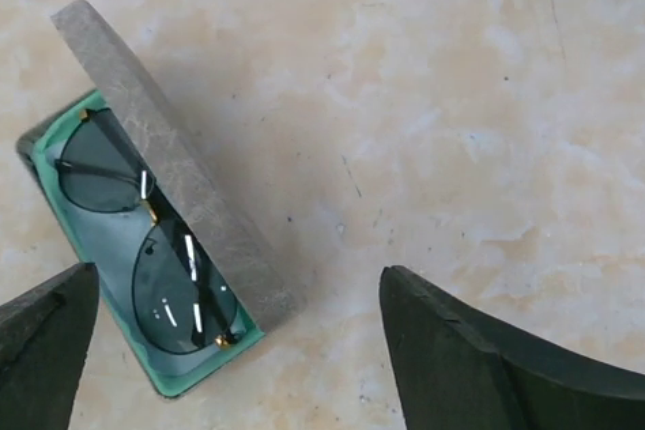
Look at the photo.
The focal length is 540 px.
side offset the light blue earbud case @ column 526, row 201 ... Not in this picture
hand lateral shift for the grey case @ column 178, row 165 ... Left: 0.024 meters
